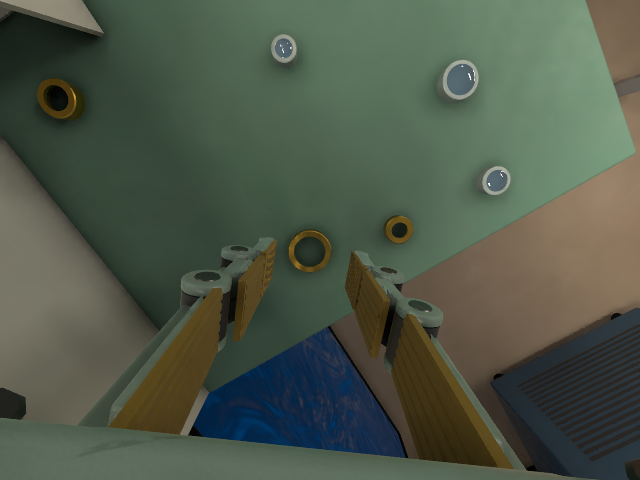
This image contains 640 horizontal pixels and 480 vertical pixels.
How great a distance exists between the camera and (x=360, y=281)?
0.182 m

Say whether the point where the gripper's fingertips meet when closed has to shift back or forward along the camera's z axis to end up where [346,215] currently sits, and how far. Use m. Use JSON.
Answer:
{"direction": "forward", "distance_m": 0.069}

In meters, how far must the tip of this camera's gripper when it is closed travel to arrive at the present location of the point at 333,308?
0.102

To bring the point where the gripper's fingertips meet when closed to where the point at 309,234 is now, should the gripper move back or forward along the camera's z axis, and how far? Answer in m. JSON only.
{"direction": "forward", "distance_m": 0.062}

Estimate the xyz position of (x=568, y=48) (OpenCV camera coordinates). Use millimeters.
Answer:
(219, -168, 242)

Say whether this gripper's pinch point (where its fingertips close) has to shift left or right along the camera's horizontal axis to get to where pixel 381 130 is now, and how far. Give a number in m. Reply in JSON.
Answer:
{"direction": "right", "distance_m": 0.063}

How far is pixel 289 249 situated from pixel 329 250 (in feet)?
0.126

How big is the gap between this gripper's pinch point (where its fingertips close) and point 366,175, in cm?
11.7

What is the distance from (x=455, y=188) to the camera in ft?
0.868

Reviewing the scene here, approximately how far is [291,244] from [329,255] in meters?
0.038

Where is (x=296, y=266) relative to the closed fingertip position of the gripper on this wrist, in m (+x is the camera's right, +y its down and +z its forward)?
(-0.017, 0.001, 0.068)

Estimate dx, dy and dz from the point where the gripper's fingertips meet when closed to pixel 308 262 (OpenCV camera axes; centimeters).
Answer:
(-0.5, -0.2, 7.8)

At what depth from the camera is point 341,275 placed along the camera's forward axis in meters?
0.280

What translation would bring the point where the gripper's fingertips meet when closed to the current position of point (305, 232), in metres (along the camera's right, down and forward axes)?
(-0.008, -0.032, 0.061)

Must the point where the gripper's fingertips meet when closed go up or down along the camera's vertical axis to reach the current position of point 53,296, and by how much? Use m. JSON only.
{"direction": "down", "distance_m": 0.020}

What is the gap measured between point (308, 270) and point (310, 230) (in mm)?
39

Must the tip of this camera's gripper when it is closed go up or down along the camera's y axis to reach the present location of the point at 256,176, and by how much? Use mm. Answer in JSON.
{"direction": "up", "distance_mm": 84}

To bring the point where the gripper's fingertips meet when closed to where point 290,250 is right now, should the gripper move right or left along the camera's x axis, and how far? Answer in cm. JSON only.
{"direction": "left", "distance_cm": 2.2}

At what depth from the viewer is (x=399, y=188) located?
0.263m

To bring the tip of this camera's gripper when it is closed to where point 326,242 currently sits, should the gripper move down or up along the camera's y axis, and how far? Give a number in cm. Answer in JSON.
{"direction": "up", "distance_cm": 2.2}
